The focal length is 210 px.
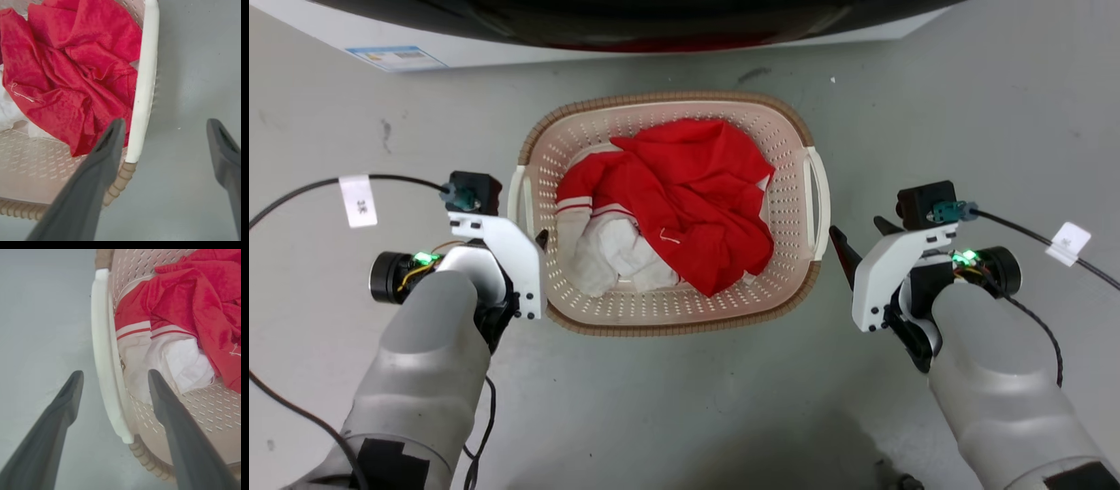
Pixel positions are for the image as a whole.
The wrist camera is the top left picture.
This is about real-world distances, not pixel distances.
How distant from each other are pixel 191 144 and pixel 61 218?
0.25 m

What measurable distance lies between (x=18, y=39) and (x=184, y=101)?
227 mm

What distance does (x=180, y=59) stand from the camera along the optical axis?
0.939ft

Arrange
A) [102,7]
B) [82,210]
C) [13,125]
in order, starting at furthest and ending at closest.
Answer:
1. [13,125]
2. [102,7]
3. [82,210]

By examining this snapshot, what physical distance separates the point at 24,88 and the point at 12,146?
8.7cm

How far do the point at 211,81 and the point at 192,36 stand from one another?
0.231 ft

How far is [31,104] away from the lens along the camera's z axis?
27.0cm

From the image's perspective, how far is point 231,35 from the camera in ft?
0.86

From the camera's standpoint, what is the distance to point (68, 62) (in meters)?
0.27

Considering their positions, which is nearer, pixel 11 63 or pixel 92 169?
pixel 92 169

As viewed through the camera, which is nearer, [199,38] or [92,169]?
[92,169]

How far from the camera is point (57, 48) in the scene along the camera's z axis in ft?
0.89

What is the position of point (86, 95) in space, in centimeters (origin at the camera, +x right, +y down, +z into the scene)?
(-4.0, -3.0, 26.3)

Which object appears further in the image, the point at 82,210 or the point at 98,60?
the point at 98,60

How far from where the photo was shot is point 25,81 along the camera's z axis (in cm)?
27.1

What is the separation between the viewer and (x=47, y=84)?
0.900 feet

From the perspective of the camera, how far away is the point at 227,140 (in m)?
0.09

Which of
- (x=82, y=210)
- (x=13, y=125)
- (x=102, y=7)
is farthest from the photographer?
(x=13, y=125)

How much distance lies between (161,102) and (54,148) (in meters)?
0.16

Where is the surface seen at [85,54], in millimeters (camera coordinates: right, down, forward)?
(-41, -81, 262)

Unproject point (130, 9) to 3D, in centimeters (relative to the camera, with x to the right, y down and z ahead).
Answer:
(1.2, -13.6, 25.0)

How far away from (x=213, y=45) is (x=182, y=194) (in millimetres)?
225

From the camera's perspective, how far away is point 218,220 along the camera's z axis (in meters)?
0.29
